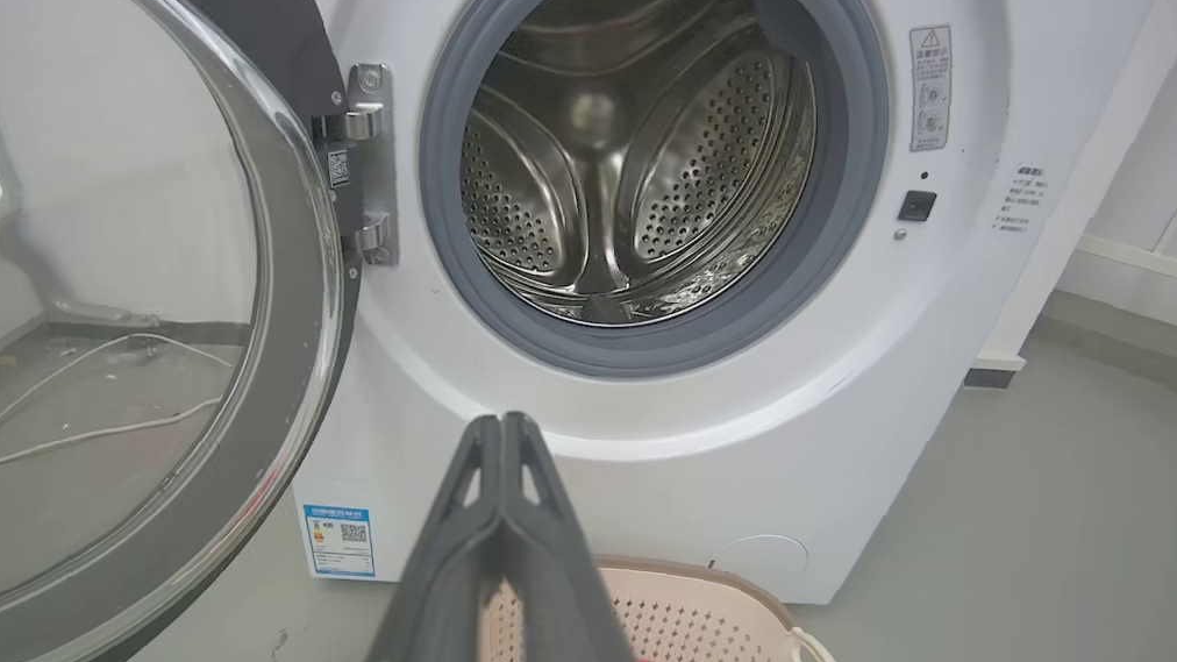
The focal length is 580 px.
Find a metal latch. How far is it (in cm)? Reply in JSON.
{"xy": [355, 135], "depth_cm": 38.3}
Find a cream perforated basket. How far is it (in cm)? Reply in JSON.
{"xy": [706, 624], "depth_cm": 56.6}
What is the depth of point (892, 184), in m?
0.423
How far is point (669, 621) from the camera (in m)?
0.577
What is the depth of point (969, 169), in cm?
40.9
